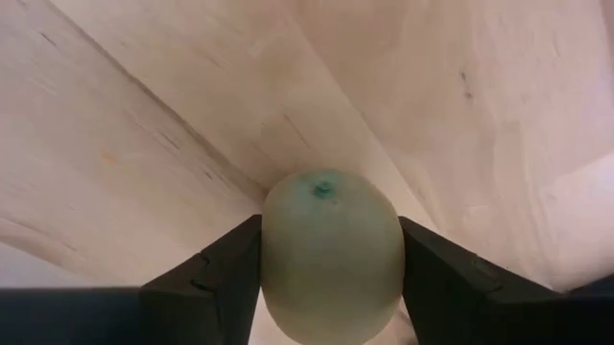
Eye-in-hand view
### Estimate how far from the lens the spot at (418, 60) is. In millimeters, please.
99mm

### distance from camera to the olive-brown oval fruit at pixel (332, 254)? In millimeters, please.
83mm

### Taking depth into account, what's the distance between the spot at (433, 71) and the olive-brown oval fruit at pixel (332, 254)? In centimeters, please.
6.8cm

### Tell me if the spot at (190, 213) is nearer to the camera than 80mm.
no

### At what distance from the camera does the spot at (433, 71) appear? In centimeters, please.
10.1cm

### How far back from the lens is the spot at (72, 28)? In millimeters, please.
81mm

